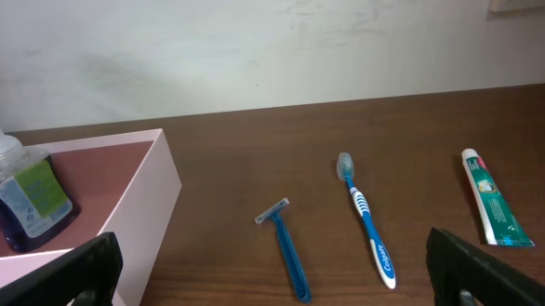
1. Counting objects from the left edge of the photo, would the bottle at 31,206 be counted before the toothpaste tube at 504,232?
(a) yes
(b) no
(a)
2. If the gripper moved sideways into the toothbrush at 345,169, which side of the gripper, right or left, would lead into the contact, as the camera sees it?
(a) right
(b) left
(a)
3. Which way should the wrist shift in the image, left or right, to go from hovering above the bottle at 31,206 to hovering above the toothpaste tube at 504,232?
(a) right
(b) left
(a)
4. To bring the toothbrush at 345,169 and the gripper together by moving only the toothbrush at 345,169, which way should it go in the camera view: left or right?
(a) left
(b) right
(a)
